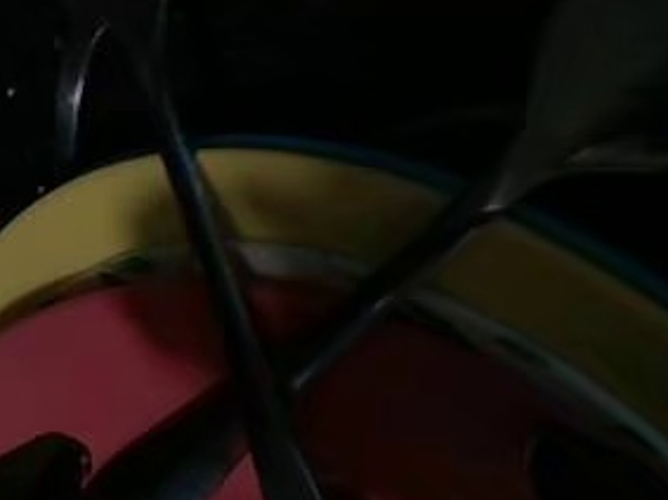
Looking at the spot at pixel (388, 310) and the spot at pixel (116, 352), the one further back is the spot at pixel (116, 352).
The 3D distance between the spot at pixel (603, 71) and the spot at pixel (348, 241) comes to 40mm.
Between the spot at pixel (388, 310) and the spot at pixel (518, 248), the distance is 20mm.
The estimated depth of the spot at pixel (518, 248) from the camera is 118mm.
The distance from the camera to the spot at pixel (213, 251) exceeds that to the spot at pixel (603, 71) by 29mm.
